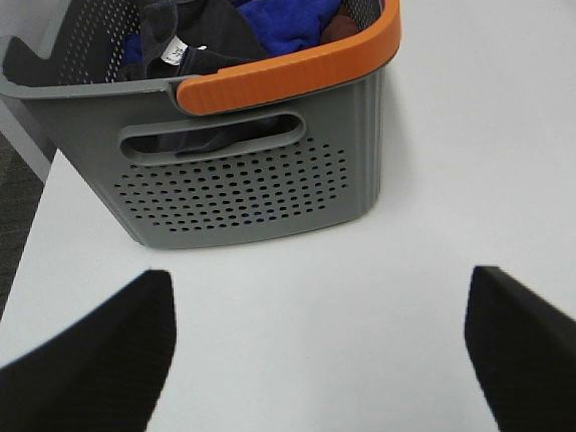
Prompt: Compute the distance between the fingertips and the grey perforated basket located at (242, 190). Round it. Use a full sentence.
Response: The grey perforated basket located at (242, 190) lies roughly 26 centimetres from the fingertips.

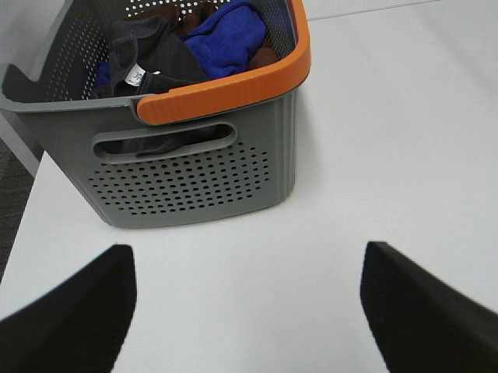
Prompt: Compute the distance between the fingertips and the towel located at (149, 54). Round it. Use a full sentence.
Response: The towel located at (149, 54) lies roughly 44 centimetres from the fingertips.

